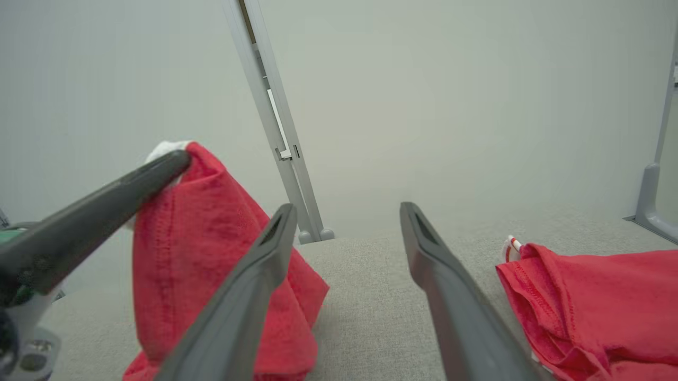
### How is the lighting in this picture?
Bright and fairly even

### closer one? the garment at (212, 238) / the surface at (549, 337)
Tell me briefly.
The garment at (212, 238) is in front.

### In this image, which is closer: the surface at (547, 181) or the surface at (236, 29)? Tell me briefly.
the surface at (236, 29)

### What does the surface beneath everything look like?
It is a flat, light grey surface with a speckled, fabric-like texture.

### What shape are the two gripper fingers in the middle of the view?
They are long and narrow, with rounded tips.

